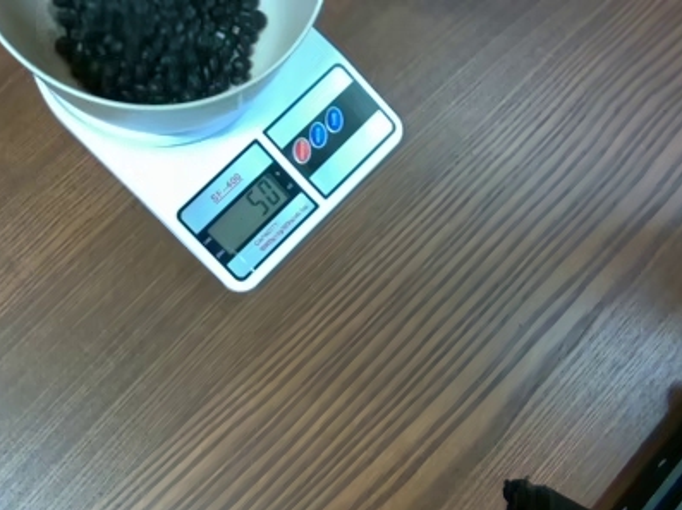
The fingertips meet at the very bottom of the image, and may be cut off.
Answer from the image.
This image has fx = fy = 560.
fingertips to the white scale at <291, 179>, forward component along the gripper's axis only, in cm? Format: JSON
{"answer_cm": 26.3}
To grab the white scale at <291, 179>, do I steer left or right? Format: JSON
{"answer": "right"}
